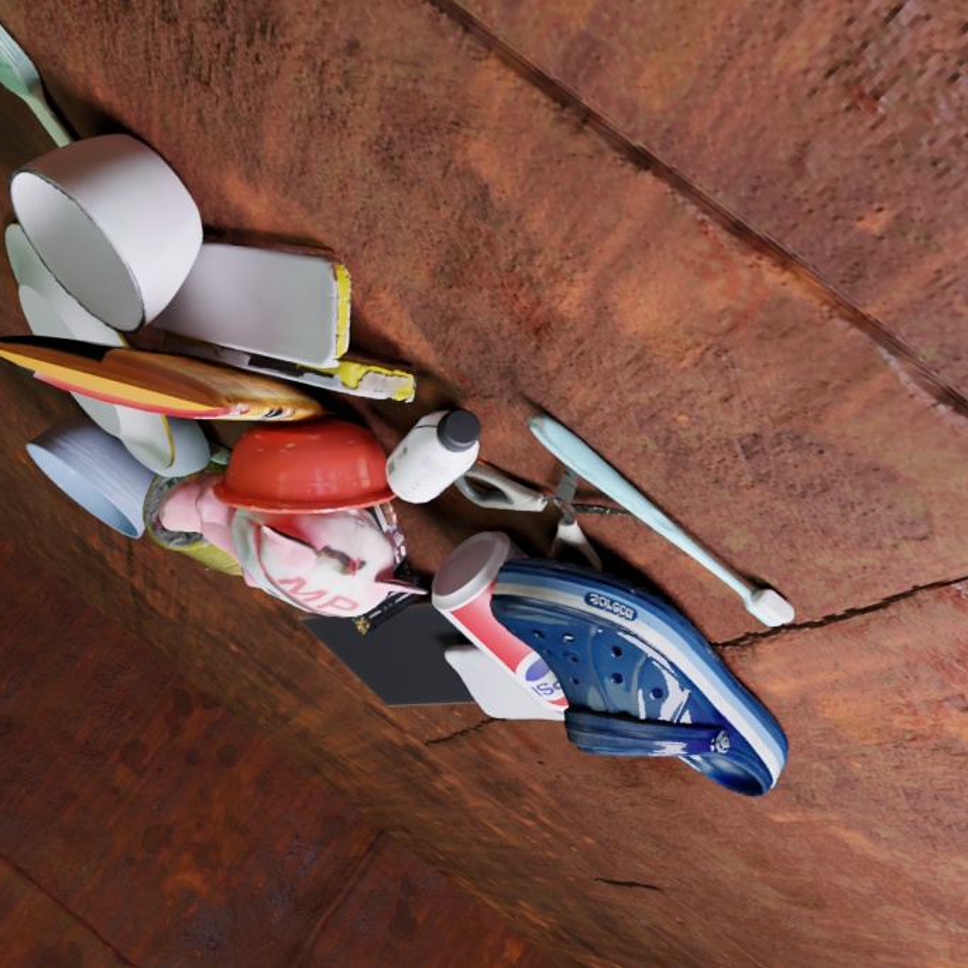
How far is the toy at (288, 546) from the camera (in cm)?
96.5
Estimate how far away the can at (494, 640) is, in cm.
90.8
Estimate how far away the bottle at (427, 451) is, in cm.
79.3
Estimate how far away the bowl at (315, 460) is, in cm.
88.2
